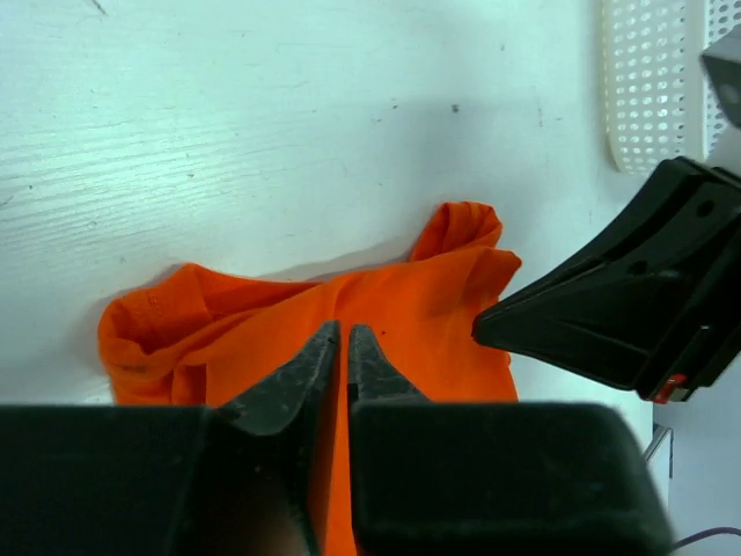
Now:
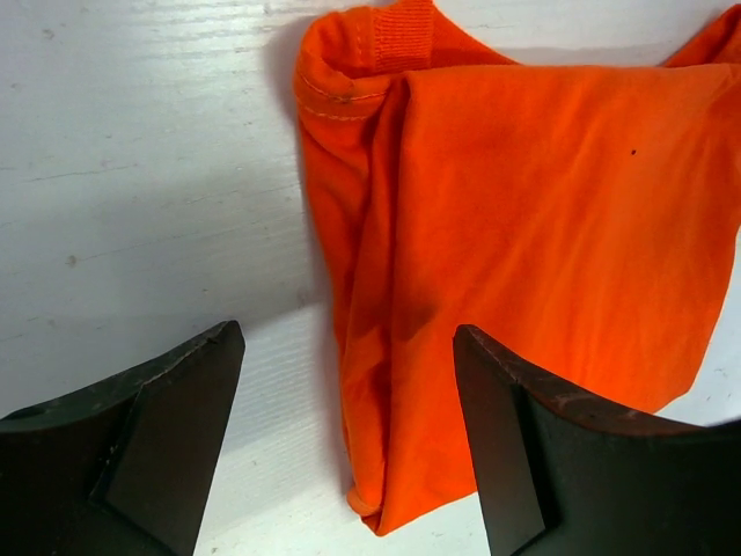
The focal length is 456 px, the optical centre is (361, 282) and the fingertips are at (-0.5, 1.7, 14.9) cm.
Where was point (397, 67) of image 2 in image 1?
[179, 324]
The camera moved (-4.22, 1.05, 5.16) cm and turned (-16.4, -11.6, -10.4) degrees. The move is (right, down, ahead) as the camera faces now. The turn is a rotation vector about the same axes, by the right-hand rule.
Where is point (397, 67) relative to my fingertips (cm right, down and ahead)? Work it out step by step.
Match in image 1: (179, 324)
Lens distortion: small
Corrected for the turn = (179, 324) rotated by (16.4, 11.6, 10.4) degrees = (284, 169)
Disparity in x = 284 - 397 = -113 px
Pixels from centre = 284 - 361 = -77 px
Depth = (focal length * move right - pixels from centre * move ahead) / disparity = (456 * (-4.22) - (-77) * 5.16) / (-113) = (-1924.32 - (-397.32)) / (-113) = -1527 / (-113) = 13.5 cm
Right of the camera = (x - centre x) * depth / focal length = (397 - 361) * 13.5 / 456 = 1.1 cm
Down from the camera = (y - centre y) * depth / focal length = (67 - 282) * 13.5 / 456 = -6.4 cm
Offset = (right, down, depth) - fingertips = (1.1, -6.4, 13.5) - (-0.5, 1.7, 14.9) = (1.6, -8.1, -1.4) cm
Between the fingers? no
